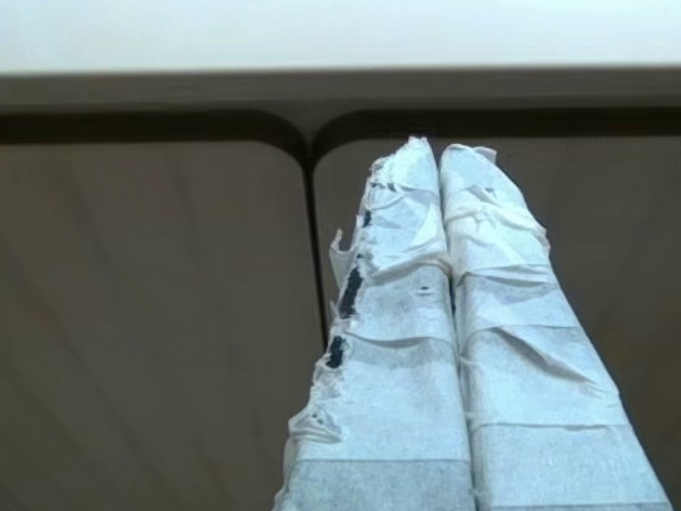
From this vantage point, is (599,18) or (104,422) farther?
(104,422)

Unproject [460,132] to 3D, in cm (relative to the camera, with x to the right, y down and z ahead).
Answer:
(4.4, -4.5, 29.2)

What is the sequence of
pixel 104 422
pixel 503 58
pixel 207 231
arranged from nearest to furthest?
pixel 503 58
pixel 207 231
pixel 104 422

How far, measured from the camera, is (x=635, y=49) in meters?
0.275

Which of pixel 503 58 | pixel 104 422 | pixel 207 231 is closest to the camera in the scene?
pixel 503 58

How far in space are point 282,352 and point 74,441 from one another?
0.232 metres

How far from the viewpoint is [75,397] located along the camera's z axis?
54.8 centimetres

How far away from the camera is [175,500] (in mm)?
736

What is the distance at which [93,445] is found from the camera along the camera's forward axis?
62.8cm

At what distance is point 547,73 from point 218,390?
0.339 meters

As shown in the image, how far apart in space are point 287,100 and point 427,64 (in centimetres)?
5.4

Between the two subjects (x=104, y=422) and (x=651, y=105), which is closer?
(x=651, y=105)

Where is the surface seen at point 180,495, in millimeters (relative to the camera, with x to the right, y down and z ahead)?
(-138, 208, 722)

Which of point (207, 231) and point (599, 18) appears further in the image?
point (207, 231)

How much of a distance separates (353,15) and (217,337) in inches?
9.07

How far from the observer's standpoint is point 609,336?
1.481ft

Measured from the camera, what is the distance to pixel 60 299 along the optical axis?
0.425m

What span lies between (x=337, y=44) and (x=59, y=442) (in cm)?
45.2

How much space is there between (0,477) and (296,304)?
400 millimetres

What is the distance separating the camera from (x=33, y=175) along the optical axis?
0.323 m

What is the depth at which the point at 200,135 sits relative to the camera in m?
0.298

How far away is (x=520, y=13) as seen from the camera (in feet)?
0.946

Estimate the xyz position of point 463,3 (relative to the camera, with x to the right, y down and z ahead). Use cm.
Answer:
(4.5, -9.2, 29.2)
